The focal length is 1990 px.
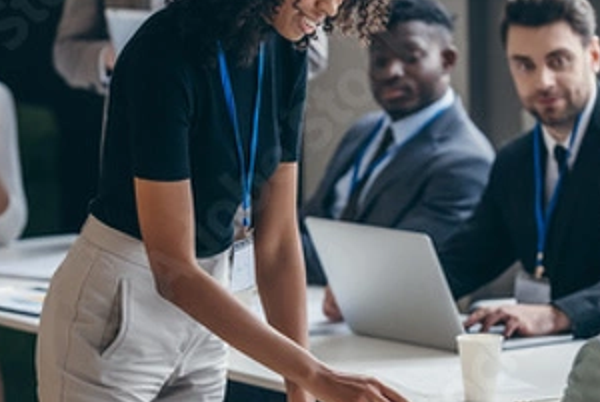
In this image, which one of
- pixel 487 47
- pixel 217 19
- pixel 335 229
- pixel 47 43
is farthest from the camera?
pixel 47 43

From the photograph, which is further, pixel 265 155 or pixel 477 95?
pixel 477 95

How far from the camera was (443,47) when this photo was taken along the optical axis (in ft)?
14.8

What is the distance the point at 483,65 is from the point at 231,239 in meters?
2.59

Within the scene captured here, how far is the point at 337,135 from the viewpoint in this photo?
19.1 ft

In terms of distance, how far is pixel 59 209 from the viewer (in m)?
6.39

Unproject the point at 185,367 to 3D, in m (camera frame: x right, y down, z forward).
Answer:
(-0.18, 0.25, 3.05)

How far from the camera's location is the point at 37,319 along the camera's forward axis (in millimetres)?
4038

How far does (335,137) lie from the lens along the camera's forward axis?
582 centimetres

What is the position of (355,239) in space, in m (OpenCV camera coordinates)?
(0.10, 0.07, 3.71)

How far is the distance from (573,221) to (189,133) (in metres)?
1.32

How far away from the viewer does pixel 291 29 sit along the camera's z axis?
290 cm

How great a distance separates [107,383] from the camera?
9.77ft

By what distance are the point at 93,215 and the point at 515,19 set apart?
1420 millimetres

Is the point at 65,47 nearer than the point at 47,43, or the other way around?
the point at 65,47

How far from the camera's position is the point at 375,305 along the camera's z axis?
12.5 ft

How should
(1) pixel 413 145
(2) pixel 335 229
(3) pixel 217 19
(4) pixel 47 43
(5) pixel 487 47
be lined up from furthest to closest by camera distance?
1. (4) pixel 47 43
2. (5) pixel 487 47
3. (1) pixel 413 145
4. (2) pixel 335 229
5. (3) pixel 217 19

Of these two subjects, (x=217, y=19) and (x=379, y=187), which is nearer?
(x=217, y=19)

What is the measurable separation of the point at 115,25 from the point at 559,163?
4.04 feet

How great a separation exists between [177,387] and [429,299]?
0.73 m

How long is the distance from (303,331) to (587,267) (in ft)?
3.43

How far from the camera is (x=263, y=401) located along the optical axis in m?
4.33

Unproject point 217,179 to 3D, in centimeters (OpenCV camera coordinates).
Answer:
(-12, -3, 293)
